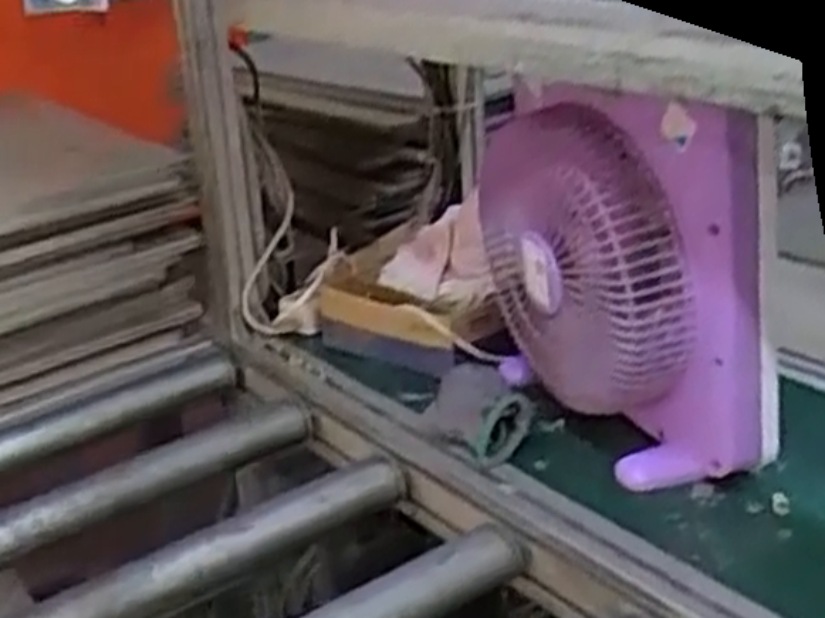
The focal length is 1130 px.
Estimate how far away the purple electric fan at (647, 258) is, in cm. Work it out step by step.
Edges: (634, 94), (634, 492)
Physical size: about 34.2 cm
Size in pixels = 492 - 94 = 398 px
Distance = focal length * physical size / size in pixels = 1130 * 34.2 / 398 = 97.1 cm
